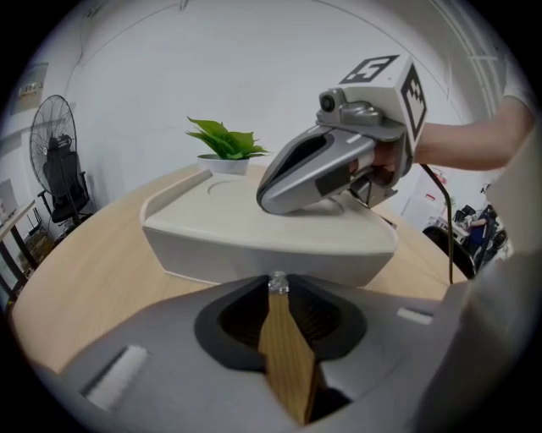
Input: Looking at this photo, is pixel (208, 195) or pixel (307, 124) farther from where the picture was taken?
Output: pixel (307, 124)
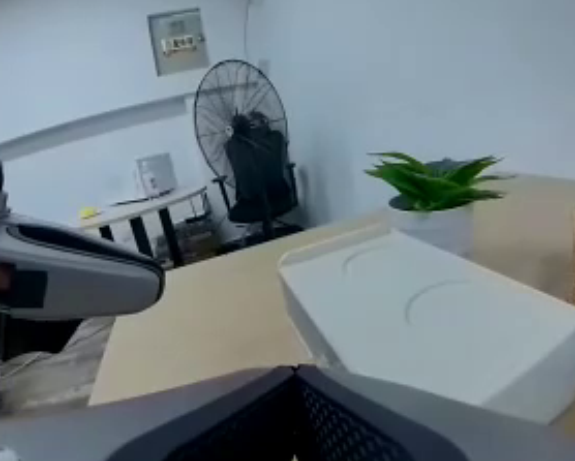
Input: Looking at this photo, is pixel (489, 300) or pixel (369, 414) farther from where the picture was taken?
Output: pixel (489, 300)
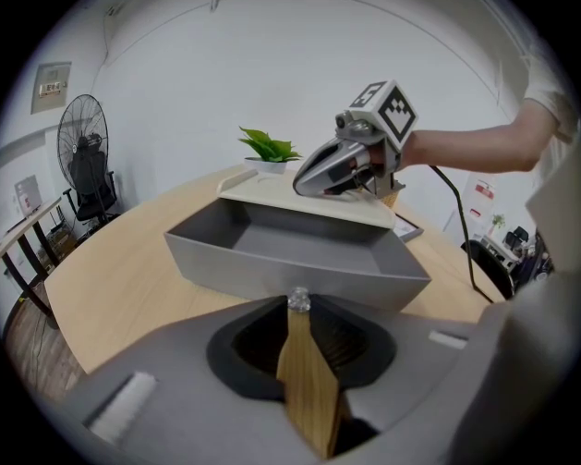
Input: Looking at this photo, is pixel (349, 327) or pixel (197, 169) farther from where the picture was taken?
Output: pixel (197, 169)
